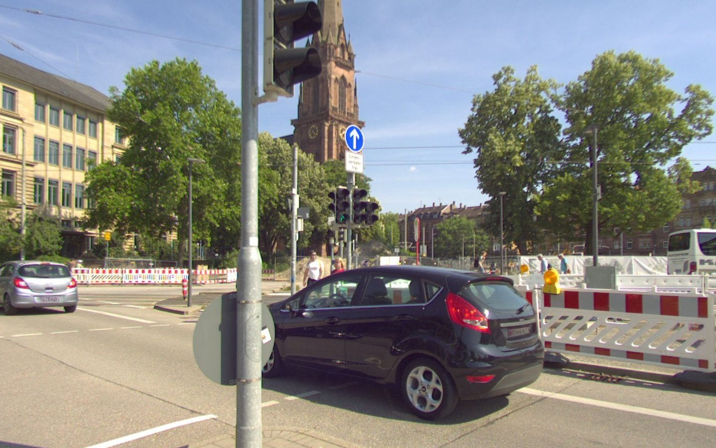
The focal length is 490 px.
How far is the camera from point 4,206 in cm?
4181

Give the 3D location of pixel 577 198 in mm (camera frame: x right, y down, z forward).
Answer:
(19092, -2114, 43611)

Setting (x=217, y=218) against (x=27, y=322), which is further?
(x=217, y=218)

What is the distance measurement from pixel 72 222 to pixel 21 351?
56.2 metres

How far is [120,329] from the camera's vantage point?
10.7 meters

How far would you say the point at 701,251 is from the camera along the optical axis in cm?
2538

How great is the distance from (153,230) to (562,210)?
138ft

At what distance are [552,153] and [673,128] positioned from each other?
9796 millimetres

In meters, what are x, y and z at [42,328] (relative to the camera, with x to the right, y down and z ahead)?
(-6.93, 2.24, 10.47)

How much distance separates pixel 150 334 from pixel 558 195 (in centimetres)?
3988

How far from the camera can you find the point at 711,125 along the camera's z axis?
147 feet

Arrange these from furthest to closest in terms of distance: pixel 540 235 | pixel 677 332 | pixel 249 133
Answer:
pixel 540 235 → pixel 677 332 → pixel 249 133

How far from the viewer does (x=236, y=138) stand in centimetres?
307

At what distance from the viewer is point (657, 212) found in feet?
139

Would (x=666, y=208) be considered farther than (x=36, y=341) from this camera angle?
Yes

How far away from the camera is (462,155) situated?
52.3 m

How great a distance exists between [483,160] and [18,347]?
1739 inches

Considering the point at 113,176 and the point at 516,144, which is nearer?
the point at 113,176

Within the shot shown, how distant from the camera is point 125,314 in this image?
1431 cm

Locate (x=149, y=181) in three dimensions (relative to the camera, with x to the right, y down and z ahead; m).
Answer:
(-19.81, -3.92, 46.29)

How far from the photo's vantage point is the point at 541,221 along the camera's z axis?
4739cm

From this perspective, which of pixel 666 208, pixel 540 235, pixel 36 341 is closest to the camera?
pixel 36 341

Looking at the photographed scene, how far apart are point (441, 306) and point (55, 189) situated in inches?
2395
